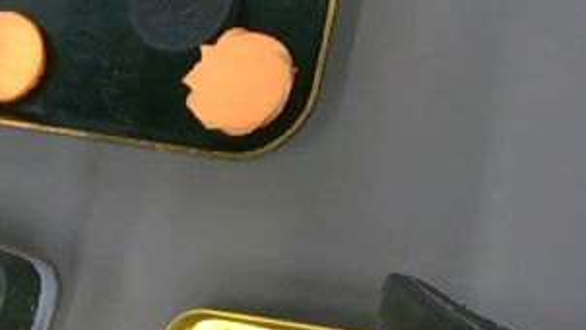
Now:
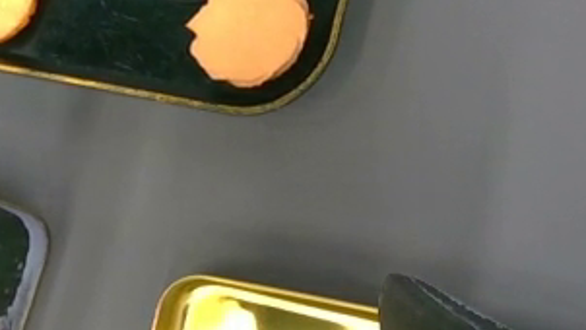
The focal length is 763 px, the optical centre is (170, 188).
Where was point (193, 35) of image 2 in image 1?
[188, 90]
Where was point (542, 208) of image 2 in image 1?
[513, 237]
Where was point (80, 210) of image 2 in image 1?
[88, 254]
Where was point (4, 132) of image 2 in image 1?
[16, 184]
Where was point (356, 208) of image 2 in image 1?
[343, 243]
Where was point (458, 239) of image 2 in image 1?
[439, 269]
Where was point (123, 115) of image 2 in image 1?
[126, 165]
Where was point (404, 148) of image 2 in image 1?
[385, 186]
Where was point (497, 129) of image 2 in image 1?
[469, 166]
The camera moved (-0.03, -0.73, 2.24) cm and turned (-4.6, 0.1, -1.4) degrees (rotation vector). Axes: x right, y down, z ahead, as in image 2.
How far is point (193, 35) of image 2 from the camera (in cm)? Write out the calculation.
Same point in image 1: (188, 90)
Lens distortion: small
Without the rotation = (188, 90) rotated by (4.6, -0.1, 1.4) degrees = (190, 27)
Parallax in y = 27 - 35 = -8 px, too small to triangulate
Depth by eye ~ 28.4 cm
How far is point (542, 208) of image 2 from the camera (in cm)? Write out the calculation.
Same point in image 1: (513, 237)
Lens distortion: small
Without the rotation = (513, 237) rotated by (4.6, -0.1, 1.4) degrees = (510, 184)
Parallax in x = 510 - 542 = -32 px
Pixels from centre = 510 - 170 = 340 px
Depth = (focal length * move right - pixels from centre * move ahead) / parallax = (763 * (-0.03) - 340 * 2.24) / (-32) = (-22.89 - 761.6) / (-32) = -784.49 / (-32) = 24.5 cm
